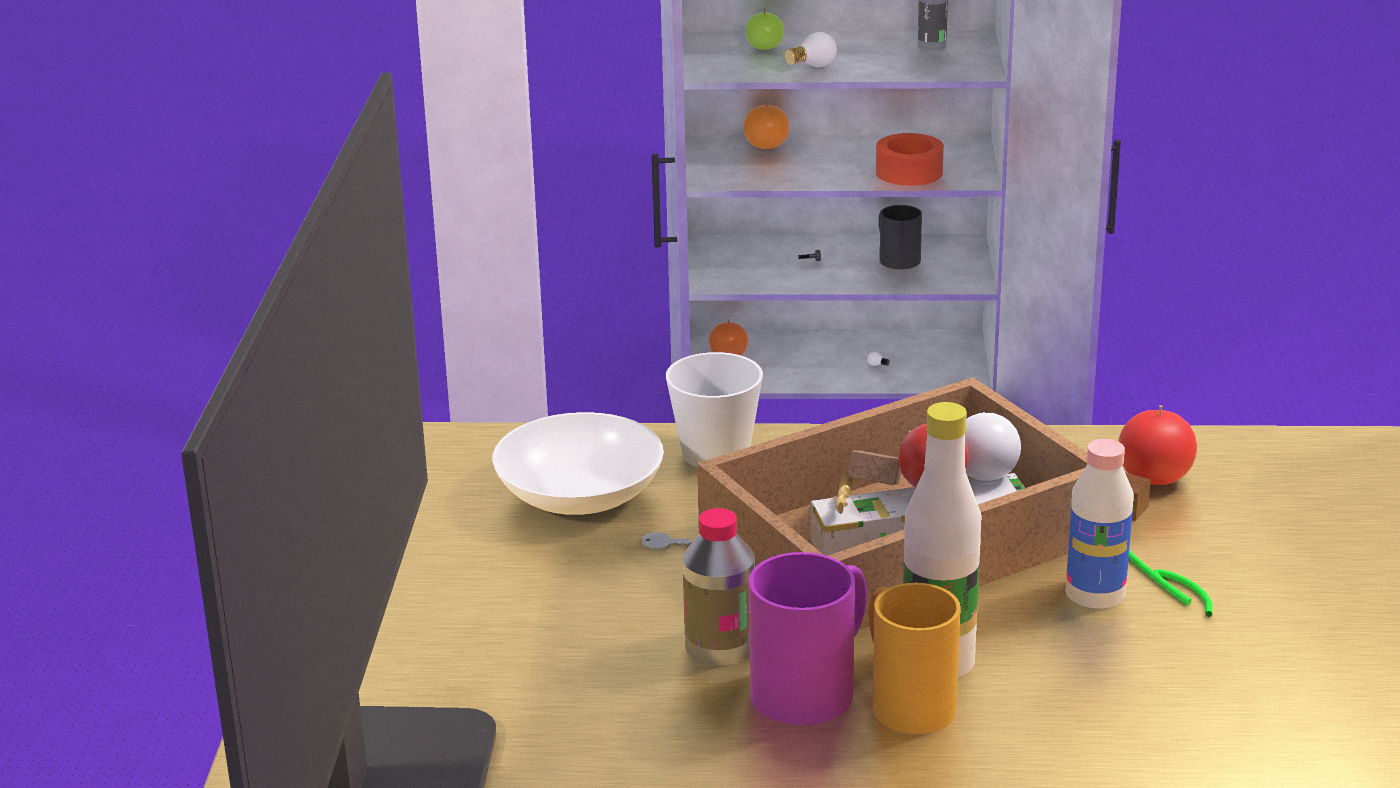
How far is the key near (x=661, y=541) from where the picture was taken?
From the viewpoint of this photo, the key near (x=661, y=541) is 2.02 m away.
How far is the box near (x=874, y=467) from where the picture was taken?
From the viewpoint of this photo, the box near (x=874, y=467) is 2.00 m away.
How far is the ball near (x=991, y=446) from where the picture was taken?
From the viewpoint of this photo, the ball near (x=991, y=446) is 1.99 m away.
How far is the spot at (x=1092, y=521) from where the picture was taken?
From the viewpoint of this photo, the spot at (x=1092, y=521) is 1.88 m away.
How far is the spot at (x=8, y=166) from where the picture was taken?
From the viewpoint of this photo, the spot at (x=8, y=166) is 4.86 m away.
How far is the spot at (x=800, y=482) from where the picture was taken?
From the viewpoint of this photo, the spot at (x=800, y=482) is 2.06 m away.
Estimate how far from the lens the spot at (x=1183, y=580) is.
From the lens, the spot at (x=1183, y=580) is about 1.95 m away.
